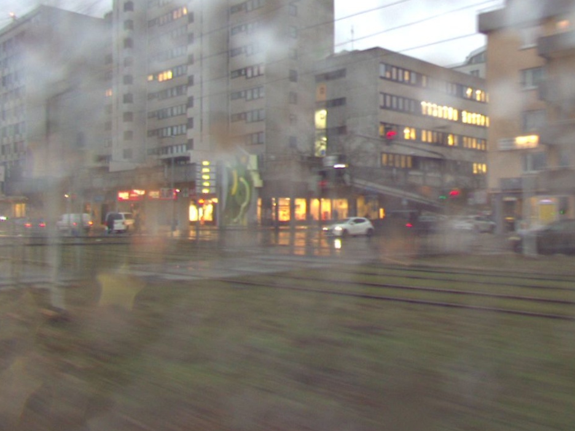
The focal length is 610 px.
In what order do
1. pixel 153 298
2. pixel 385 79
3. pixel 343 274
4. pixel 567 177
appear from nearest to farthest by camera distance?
pixel 153 298 < pixel 343 274 < pixel 567 177 < pixel 385 79

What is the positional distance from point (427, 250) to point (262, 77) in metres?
59.4

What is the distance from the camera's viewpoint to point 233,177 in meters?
58.7

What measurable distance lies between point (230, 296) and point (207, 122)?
70.0 meters

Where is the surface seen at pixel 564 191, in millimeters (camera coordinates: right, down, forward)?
(17529, -1453, 36811)

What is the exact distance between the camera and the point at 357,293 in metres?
12.0

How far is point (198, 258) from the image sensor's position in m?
24.9

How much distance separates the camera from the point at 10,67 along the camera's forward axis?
8.69 metres

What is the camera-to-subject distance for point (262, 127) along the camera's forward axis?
75.8 meters

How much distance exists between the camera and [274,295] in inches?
465

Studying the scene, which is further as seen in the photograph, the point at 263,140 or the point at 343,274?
the point at 263,140

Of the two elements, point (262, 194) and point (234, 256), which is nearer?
point (234, 256)

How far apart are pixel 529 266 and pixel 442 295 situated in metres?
5.99

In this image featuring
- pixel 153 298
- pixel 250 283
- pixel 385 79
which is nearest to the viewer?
pixel 153 298

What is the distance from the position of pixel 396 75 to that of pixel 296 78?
42.7 feet

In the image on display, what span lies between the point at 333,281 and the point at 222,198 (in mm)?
48973

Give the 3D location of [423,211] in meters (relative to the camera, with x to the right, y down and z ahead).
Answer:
(15.77, -0.40, 69.59)

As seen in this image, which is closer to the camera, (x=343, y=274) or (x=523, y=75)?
(x=343, y=274)

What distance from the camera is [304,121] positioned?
79.3m

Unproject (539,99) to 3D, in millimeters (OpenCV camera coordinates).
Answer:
(15732, -7067, 36445)

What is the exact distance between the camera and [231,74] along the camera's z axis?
80.8 meters

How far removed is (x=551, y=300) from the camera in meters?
10.0

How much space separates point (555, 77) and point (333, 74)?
4272cm
